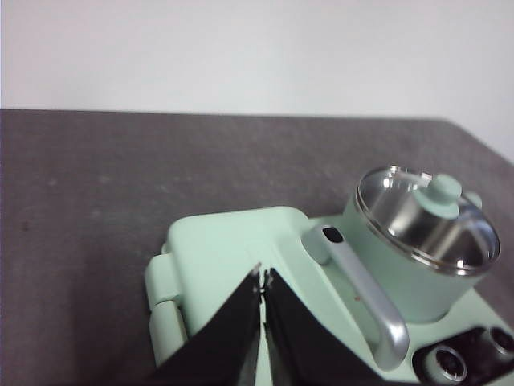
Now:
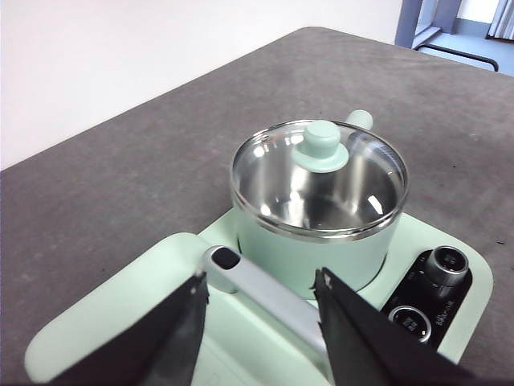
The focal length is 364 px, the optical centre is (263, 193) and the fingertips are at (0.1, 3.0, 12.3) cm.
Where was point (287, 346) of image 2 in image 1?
[350, 319]
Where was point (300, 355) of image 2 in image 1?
[358, 330]
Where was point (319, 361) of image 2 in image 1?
[373, 341]
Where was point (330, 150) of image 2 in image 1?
[447, 201]
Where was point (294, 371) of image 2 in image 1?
[349, 337]
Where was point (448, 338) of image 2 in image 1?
out of view
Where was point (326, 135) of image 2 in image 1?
[450, 188]
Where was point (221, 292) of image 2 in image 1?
[313, 260]
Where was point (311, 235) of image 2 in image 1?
[404, 250]
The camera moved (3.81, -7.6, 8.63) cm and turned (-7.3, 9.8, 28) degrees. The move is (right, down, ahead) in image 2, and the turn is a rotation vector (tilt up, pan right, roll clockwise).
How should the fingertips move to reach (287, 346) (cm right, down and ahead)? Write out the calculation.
Match in image 1: (350, 319)
Lens distortion: small
With the camera's turn undone = (350, 319) rotated by (7.3, -9.8, -28) degrees = (322, 230)
Disparity in y = 230 - 346 = -116 px
Pixels from centre = 230 - 193 = 37 px
Depth = (focal length * move down - pixels from centre * move ahead) / disparity = (364 * (-7.6) - 37 * 8.63) / (-116) = (-2766.4 - 319.31) / (-116) = -3085.71 / (-116) = 26.6 cm
Right of the camera = (x - centre x) * depth / focal length = (287 - 263) * 26.6 / 364 = 1.8 cm
Down from the camera = (y - centre y) * depth / focal length = (346 - 193) * 26.6 / 364 = 11.2 cm
Offset = (right, down, depth) - fingertips = (1.8, 11.2, 26.6) - (0.1, 3.0, 12.3) = (1.7, 8.2, 14.3) cm
If I closed now, would that point be between the fingertips? no
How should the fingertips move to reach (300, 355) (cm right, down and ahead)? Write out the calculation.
Match in image 1: (358, 330)
Lens distortion: small
With the camera's turn undone = (358, 330) rotated by (7.3, -9.8, -28) degrees = (332, 235)
Disparity in y = 235 - 355 = -120 px
Pixels from centre = 235 - 193 = 42 px
Depth = (focal length * move down - pixels from centre * move ahead) / disparity = (364 * (-7.6) - 42 * 8.63) / (-120) = (-2766.4 - 362.46) / (-120) = -3128.86 / (-120) = 26.1 cm
Right of the camera = (x - centre x) * depth / focal length = (300 - 263) * 26.1 / 364 = 2.7 cm
Down from the camera = (y - centre y) * depth / focal length = (355 - 193) * 26.1 / 364 = 11.6 cm
Offset = (right, down, depth) - fingertips = (2.7, 11.6, 26.1) - (0.1, 3.0, 12.3) = (2.6, 8.6, 13.8) cm
If I closed now, would that point be between the fingertips? no
